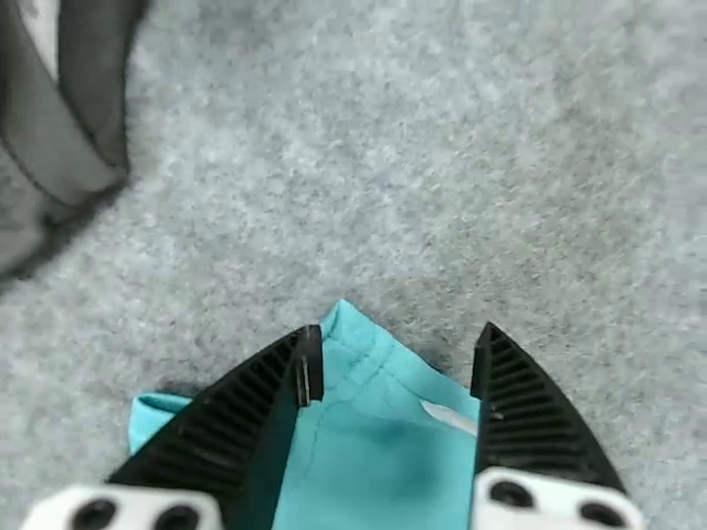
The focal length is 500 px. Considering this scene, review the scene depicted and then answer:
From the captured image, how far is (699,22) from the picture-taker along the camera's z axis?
14.7cm

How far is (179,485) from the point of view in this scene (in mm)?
81

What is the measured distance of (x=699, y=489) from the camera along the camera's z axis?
0.655ft

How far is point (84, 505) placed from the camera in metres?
0.07

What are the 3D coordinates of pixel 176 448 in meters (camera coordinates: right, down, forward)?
(-0.029, 0.033, 0.089)

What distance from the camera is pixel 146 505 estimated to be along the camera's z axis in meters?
0.07

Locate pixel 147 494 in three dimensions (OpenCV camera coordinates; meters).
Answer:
(-0.028, 0.035, 0.075)

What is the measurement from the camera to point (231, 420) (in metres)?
0.10

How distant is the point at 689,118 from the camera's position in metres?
0.15

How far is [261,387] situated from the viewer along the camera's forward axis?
10.8cm

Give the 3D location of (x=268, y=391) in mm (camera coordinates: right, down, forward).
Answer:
(-15, 28, 107)

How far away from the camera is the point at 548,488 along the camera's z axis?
0.07 meters
